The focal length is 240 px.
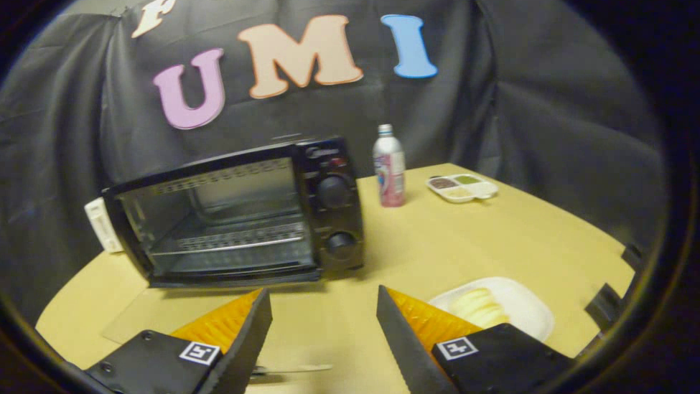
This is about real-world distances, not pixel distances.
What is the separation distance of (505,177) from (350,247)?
0.88 metres

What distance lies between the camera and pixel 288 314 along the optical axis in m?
0.24

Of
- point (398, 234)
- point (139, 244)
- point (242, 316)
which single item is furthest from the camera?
point (398, 234)

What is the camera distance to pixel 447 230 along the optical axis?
388 mm

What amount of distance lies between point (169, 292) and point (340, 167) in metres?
0.35

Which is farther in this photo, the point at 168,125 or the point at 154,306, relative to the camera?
the point at 168,125

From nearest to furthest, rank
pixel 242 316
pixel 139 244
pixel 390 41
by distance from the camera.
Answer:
pixel 242 316 < pixel 139 244 < pixel 390 41

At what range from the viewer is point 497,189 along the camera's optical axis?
48.9cm

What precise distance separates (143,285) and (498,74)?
1.30 m

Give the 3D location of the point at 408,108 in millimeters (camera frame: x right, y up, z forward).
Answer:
(203, 338, 723)

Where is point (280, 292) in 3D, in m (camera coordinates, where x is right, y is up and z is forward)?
(-0.091, -0.147, 0.282)

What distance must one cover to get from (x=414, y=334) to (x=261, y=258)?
0.852 ft

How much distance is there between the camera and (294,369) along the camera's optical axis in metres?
0.17

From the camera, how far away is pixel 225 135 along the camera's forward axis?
0.67m

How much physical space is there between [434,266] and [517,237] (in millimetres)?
179

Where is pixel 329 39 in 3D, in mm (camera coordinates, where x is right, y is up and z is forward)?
(-47, 572, 580)

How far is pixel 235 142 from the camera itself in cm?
68.6

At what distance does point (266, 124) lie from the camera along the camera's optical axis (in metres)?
0.68

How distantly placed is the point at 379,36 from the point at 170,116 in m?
0.79

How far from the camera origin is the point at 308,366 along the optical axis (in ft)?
0.57

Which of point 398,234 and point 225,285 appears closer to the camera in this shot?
point 225,285

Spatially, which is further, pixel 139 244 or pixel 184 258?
pixel 184 258

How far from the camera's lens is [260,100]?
25.17 inches
